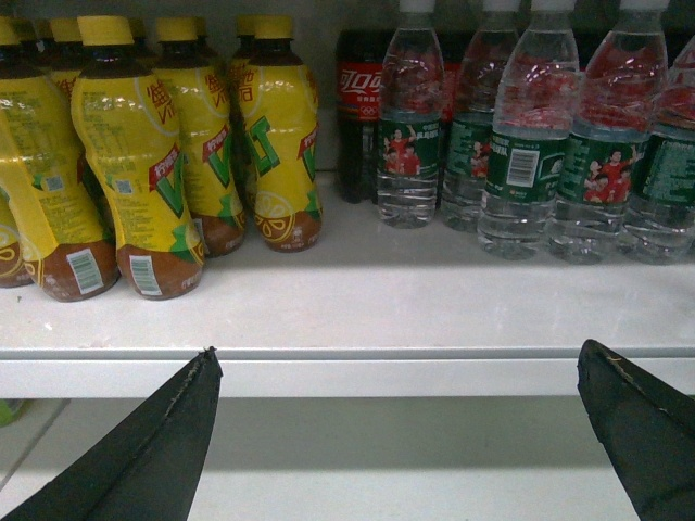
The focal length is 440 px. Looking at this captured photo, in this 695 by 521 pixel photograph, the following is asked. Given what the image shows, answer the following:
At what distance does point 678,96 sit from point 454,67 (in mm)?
186

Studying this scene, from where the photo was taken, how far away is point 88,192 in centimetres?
33.0

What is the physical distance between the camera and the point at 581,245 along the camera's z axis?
1.291 ft

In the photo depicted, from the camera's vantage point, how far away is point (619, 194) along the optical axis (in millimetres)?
363

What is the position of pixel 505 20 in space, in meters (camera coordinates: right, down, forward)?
(0.130, -0.220, 0.375)

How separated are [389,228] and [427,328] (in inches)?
6.81

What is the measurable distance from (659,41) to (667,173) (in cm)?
10.4

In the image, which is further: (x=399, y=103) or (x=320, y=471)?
(x=320, y=471)

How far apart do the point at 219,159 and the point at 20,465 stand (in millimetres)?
439

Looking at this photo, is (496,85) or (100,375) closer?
(100,375)

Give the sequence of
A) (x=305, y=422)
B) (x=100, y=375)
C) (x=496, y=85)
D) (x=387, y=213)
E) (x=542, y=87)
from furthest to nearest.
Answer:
1. (x=305, y=422)
2. (x=387, y=213)
3. (x=496, y=85)
4. (x=542, y=87)
5. (x=100, y=375)

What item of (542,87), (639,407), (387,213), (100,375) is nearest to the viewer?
(639,407)

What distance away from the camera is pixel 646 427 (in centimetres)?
7.9

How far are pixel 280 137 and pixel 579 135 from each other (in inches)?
9.76

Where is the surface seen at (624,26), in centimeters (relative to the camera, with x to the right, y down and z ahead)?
(20.2, -18.4, 32.2)

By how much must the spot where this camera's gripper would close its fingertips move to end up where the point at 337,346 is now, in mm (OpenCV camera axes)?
(-22, 31, 208)

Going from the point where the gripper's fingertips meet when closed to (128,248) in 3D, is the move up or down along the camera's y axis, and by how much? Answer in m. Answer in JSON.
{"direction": "up", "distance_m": 0.040}

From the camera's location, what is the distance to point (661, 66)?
1.065 feet

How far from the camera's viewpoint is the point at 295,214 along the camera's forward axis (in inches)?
15.74

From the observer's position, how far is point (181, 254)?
34.1 cm

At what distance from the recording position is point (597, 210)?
37.1 centimetres

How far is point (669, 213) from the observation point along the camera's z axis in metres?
0.372

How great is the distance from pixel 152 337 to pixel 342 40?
1.128ft

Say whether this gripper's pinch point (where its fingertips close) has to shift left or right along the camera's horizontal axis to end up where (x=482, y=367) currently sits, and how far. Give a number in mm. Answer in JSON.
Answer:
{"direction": "right", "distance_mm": 79}

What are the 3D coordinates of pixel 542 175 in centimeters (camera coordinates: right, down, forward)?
(15.7, -8.1, 36.3)

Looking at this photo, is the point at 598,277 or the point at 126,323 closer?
the point at 126,323

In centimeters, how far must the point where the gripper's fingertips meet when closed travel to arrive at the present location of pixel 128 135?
26.5
